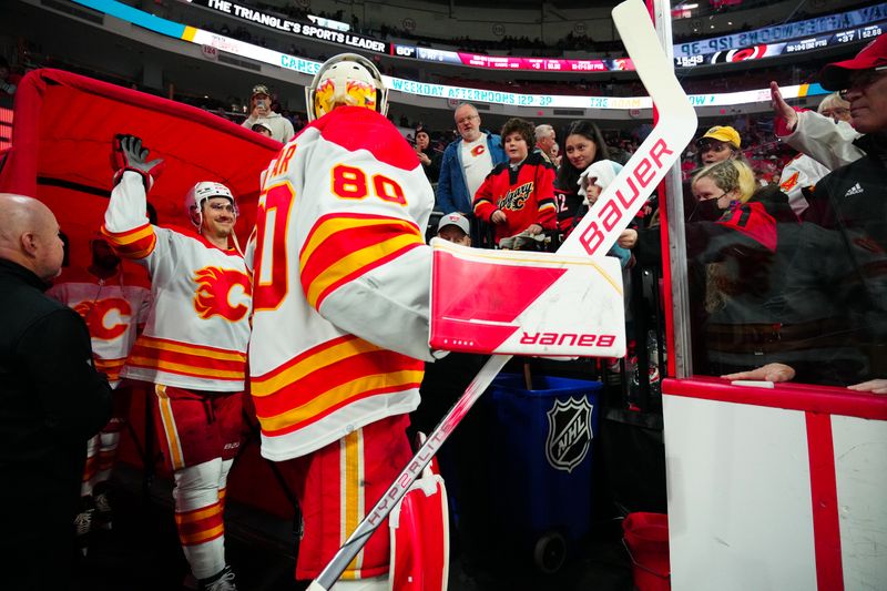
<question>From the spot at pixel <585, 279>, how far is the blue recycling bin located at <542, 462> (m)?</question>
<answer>roughly 1.61 meters</answer>
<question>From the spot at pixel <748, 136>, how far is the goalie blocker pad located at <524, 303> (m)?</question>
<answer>roughly 0.89 meters</answer>
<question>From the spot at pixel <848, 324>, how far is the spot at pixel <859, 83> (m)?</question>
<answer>roughly 0.56 meters</answer>
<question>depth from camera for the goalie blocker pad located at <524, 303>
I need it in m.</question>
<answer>roughly 1.15 meters</answer>
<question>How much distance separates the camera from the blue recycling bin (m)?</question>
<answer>roughly 2.60 meters</answer>
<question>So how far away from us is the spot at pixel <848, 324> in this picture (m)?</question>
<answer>roughly 1.41 meters</answer>
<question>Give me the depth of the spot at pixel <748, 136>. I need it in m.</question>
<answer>roughly 1.60 meters</answer>
